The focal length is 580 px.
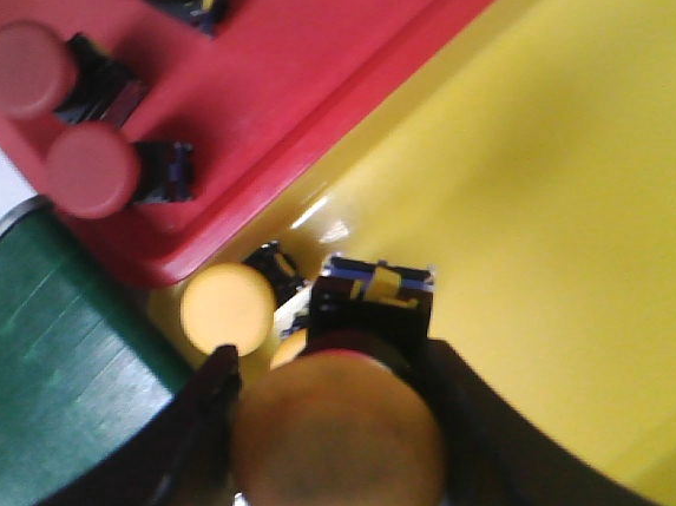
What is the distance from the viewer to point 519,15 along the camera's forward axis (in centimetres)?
28.0

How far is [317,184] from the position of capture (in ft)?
0.973

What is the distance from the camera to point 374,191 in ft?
0.978

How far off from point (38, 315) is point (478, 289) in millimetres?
206

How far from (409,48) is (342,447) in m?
0.211

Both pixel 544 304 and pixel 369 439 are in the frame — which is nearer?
pixel 369 439

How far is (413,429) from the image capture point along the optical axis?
0.295ft

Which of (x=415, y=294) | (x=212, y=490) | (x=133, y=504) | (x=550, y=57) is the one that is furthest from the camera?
(x=550, y=57)

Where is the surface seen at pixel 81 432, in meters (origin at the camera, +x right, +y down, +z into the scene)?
(-0.111, 0.077, 0.255)

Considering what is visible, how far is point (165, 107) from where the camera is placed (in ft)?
0.995

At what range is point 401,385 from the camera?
95mm

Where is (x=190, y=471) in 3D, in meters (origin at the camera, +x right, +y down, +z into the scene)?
(-0.019, 0.027, 0.075)

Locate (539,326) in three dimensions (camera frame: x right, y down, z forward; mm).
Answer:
(102, 37, 298)

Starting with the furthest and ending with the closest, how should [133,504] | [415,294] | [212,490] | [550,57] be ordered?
[550,57] → [415,294] → [212,490] → [133,504]

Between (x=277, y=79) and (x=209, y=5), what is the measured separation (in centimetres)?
5.0

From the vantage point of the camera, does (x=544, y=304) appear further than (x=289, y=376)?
Yes

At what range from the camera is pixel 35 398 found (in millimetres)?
255

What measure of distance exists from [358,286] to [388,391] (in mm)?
38

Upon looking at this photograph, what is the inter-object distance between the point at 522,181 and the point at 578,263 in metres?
0.050

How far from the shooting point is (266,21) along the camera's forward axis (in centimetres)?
29.3

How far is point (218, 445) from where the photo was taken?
9.0 centimetres

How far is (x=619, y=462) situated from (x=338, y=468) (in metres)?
0.267

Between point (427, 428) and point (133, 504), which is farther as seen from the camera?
point (427, 428)
